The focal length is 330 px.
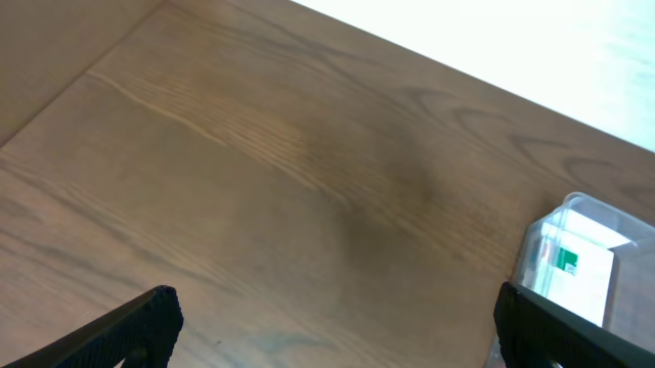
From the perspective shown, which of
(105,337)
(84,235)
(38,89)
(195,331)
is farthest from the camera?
(38,89)

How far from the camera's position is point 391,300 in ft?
1.487

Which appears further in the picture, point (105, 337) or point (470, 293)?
point (470, 293)

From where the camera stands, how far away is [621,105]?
0.555 metres

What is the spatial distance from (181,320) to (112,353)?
34 mm

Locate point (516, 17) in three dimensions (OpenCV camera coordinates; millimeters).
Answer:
(292, -262, 517)

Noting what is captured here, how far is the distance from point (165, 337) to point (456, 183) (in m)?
0.511

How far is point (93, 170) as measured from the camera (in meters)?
0.499

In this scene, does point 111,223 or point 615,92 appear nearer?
point 111,223

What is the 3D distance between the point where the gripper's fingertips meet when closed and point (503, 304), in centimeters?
4.6

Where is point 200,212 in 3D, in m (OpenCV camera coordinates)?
(-0.190, 0.040, 0.484)

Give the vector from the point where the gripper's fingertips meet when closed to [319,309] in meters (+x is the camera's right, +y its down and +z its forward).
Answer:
(-0.013, 0.133, 0.347)

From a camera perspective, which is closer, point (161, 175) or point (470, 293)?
point (470, 293)

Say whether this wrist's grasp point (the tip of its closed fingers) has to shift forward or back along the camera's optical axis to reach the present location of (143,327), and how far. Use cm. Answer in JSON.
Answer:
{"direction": "back", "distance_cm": 1.7}

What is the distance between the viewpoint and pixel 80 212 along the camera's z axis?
0.472 metres

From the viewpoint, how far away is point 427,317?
17.60 inches

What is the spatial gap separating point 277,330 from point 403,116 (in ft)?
1.300

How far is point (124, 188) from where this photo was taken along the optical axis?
0.491 m

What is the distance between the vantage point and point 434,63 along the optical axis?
637 millimetres

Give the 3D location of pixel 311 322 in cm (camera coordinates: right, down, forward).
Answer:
(-2.5, 18.1, 43.5)

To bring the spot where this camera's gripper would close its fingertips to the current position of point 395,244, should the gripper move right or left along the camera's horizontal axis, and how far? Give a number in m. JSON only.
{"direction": "right", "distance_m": 0.096}

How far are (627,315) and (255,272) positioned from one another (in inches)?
20.77

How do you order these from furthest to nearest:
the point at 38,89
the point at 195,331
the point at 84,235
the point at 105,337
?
the point at 38,89, the point at 84,235, the point at 195,331, the point at 105,337

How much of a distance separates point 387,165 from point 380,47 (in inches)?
10.12

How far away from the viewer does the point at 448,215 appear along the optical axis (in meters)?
0.510

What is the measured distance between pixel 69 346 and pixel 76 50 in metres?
0.665

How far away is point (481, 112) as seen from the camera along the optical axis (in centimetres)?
59.6
